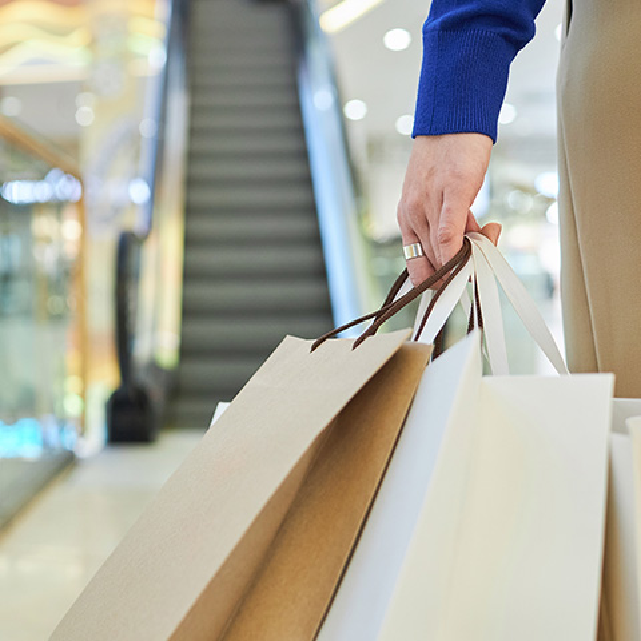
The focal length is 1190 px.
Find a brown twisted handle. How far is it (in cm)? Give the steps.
Location: (406, 298)
Edge pixels: (311, 350), (470, 255)
Span in pixels = √((470 - 311)² + (350 - 255)²) = 185 px
Physical span ≈ 15.9 cm
Depth = focal length × physical span / span in pixels = 1190 × 15.9 / 185 = 102.3 cm
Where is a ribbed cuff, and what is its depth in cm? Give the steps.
Location: (462, 82)
Edge pixels: (440, 134), (482, 31)
Span in pixels = √((482 - 440)² + (134 - 31)²) = 111 px
Physical span ≈ 10.4 cm
Depth = focal length × physical span / span in pixels = 1190 × 10.4 / 111 = 111.5 cm
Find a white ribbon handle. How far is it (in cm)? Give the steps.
Location: (490, 306)
Edge pixels: (457, 275), (566, 373)
Span in pixels = √((566 - 457)² + (373 - 275)²) = 147 px
Physical span ≈ 12.5 cm
Depth = focal length × physical span / span in pixels = 1190 × 12.5 / 147 = 101.2 cm
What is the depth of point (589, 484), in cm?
83.2
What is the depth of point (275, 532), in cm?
94.2
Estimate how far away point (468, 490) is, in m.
0.854
